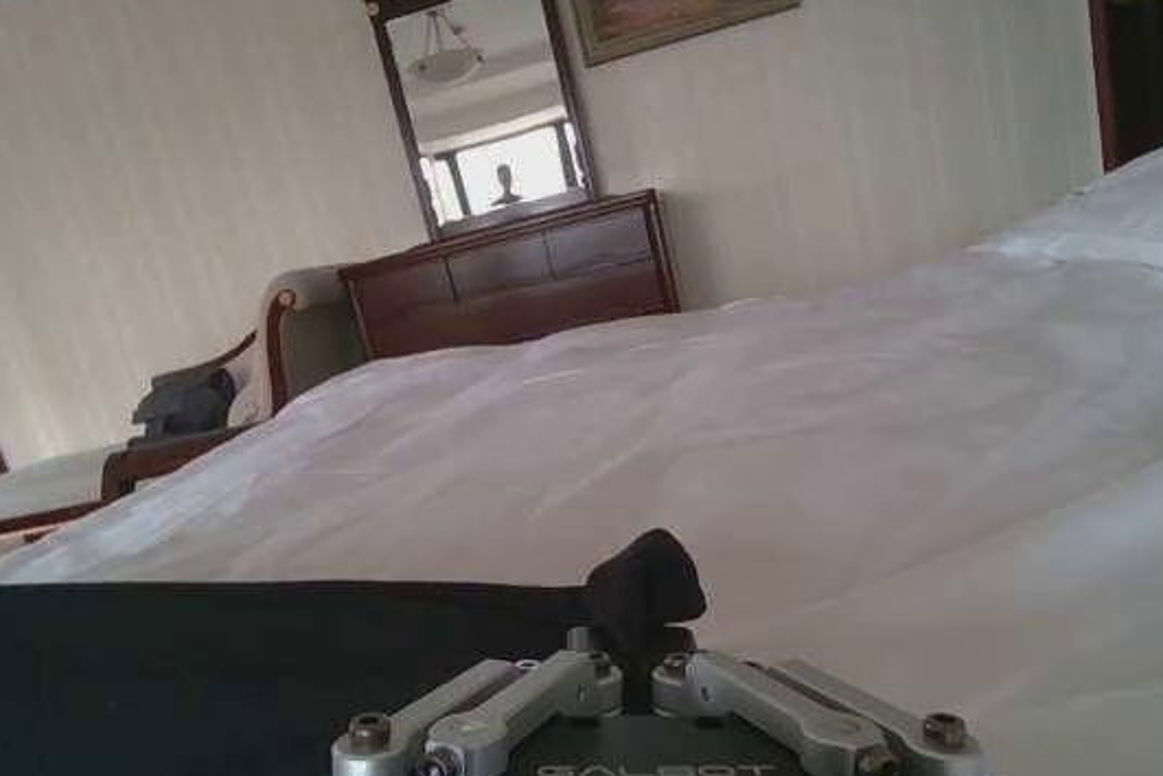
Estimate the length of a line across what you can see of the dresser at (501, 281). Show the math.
Real span ≈ 112.7 cm
Opposite edges: (356, 309), (666, 250)
Span in pixels = √((666 − 356)² + (309 − 250)²) = 316 px
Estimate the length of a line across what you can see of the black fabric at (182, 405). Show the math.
Real span ≈ 40.4 cm
Opposite edges: (133, 415), (234, 395)
Span in pixels = √((234 − 133)² + (415 − 395)²) = 103 px
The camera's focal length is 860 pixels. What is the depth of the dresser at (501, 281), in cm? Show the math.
Depth = focal length × real span ÷ span in pixels = 860 × 112.7 ÷ 316 = 306.7 cm
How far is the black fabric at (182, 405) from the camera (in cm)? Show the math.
Depth = focal length × real span ÷ span in pixels = 860 × 40.4 ÷ 103 = 337.3 cm
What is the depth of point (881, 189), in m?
3.191
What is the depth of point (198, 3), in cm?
336.0
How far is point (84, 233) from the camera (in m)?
3.684
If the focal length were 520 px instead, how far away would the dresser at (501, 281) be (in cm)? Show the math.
Depth = focal length × real span ÷ span in pixels = 520 × 112.7 ÷ 316 = 185.5 cm
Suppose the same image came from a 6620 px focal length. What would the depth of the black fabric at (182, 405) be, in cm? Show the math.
Depth = focal length × real span ÷ span in pixels = 6620 × 40.4 ÷ 103 = 2596.6 cm
